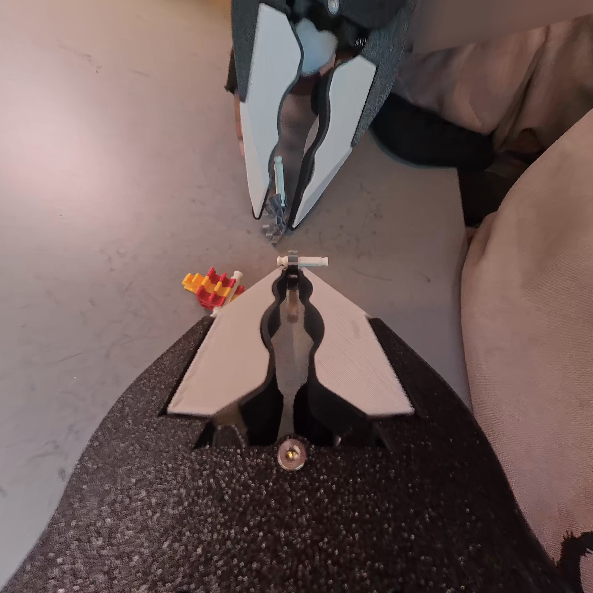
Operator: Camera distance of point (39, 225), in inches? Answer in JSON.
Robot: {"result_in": 5.9}
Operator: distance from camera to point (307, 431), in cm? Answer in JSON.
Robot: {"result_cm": 15.1}
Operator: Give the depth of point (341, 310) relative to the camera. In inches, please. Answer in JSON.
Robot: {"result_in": 4.0}
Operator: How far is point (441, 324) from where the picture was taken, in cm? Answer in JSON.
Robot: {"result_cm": 20.4}
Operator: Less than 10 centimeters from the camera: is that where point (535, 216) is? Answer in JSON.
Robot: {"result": false}
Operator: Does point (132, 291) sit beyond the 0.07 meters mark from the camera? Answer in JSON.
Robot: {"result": true}
